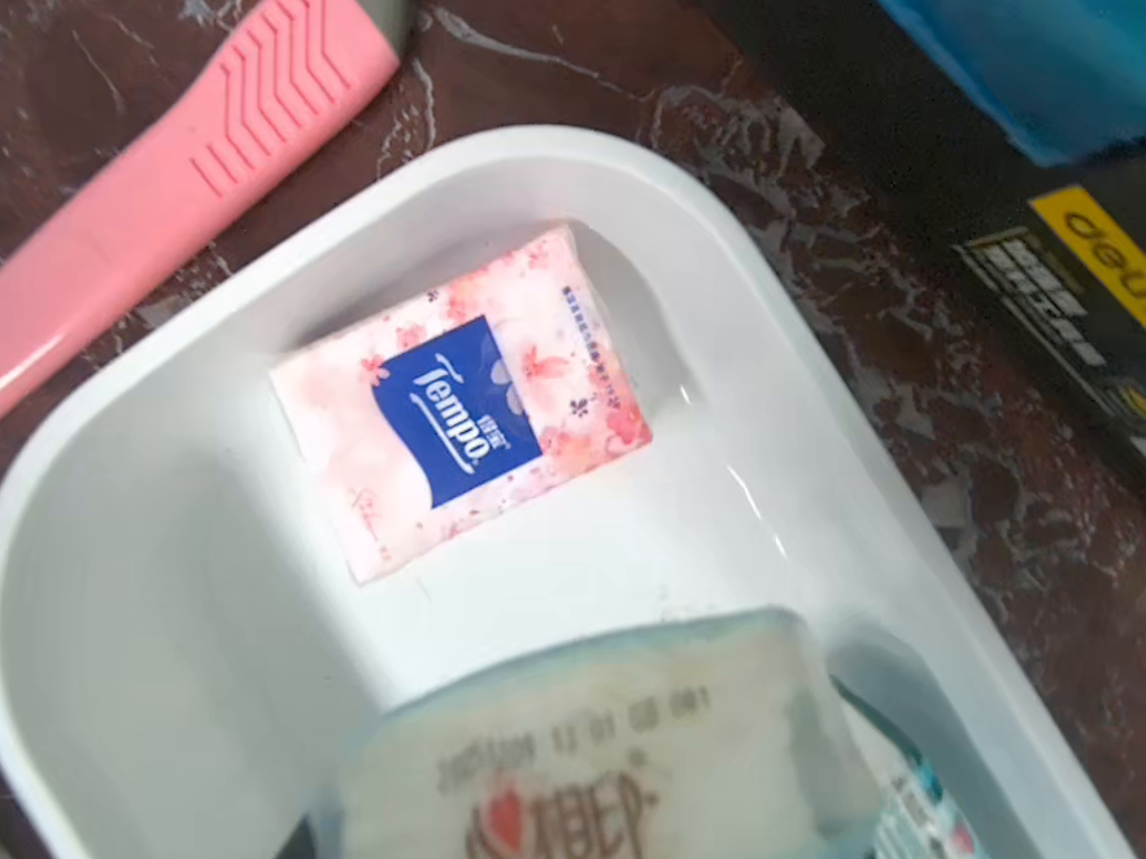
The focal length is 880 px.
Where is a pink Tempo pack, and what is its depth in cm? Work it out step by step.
Location: (463, 399)
Edge pixels: (314, 476), (609, 334)
Apparent size = sqrt((609 - 314)**2 + (476 - 334)**2) = 327 px
Physical size ~ 7.2 cm
Depth = focal length * physical size / apparent size = 880 * 7.2 / 327 = 19.4 cm
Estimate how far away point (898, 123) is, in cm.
19.1
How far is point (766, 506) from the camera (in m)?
0.224
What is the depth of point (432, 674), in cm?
22.2
